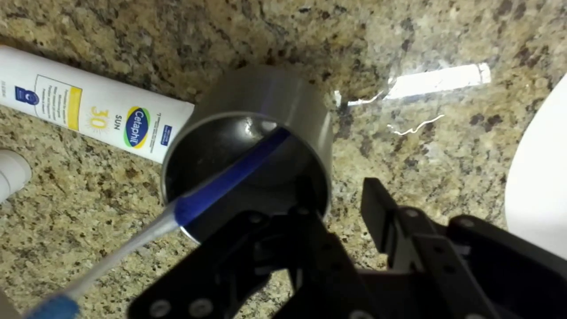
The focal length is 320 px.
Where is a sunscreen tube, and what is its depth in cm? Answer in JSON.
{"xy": [93, 102], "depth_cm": 23.5}
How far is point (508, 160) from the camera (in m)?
0.243
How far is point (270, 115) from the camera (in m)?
0.138
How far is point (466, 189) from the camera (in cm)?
25.6
